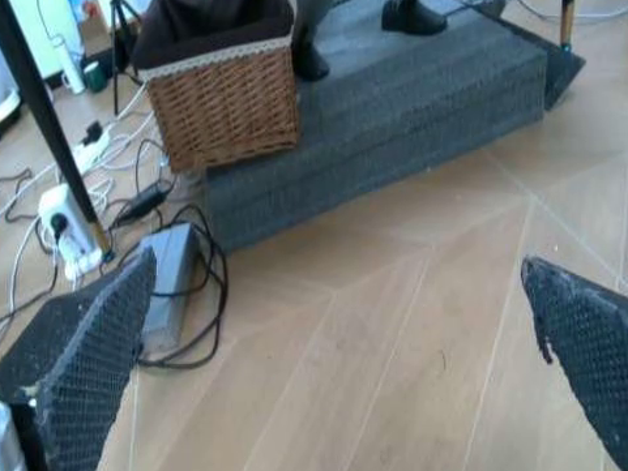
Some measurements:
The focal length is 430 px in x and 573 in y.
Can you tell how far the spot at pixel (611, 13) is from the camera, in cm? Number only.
119.0
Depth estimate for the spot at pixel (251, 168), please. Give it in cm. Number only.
91.1
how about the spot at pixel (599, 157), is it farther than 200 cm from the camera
no
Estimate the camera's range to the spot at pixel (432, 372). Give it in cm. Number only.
63.8
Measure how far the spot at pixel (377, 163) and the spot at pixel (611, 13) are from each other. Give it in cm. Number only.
78.8
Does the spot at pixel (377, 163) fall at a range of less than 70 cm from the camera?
no
